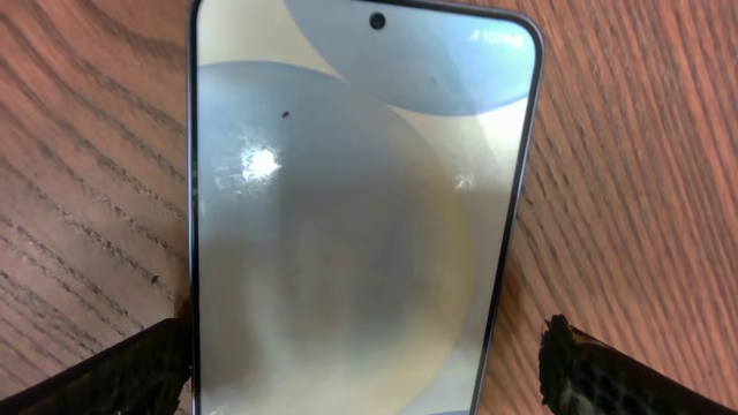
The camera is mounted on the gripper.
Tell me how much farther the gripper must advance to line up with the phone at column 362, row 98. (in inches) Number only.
0.5
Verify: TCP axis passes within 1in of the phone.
Nope
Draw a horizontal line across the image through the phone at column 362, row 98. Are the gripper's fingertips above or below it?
Below
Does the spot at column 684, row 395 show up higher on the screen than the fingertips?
Nope
